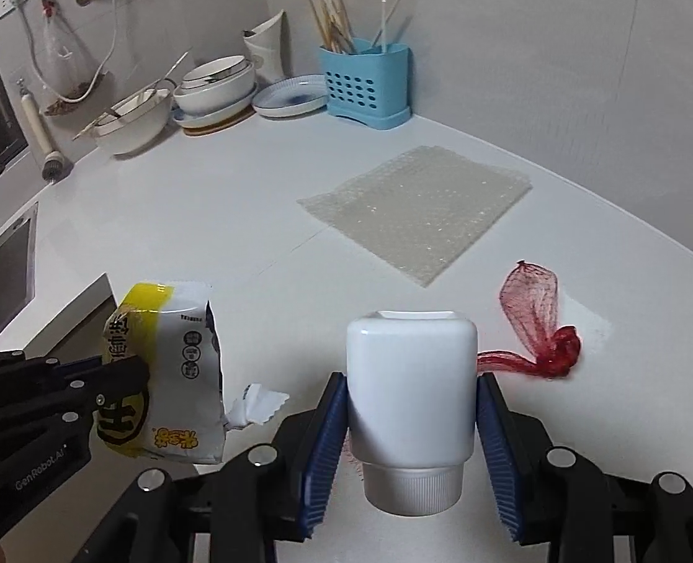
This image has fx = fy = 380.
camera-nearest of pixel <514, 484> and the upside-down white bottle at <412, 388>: Pixel <514, 484>.
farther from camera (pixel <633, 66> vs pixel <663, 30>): Pixel <633, 66>.
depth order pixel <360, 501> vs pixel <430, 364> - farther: Pixel <360, 501>.
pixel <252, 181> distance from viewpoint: 53.9 cm.
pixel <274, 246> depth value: 43.6 cm.
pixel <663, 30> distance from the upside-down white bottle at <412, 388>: 42.5 cm.
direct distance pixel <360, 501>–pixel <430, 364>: 19.6 cm.
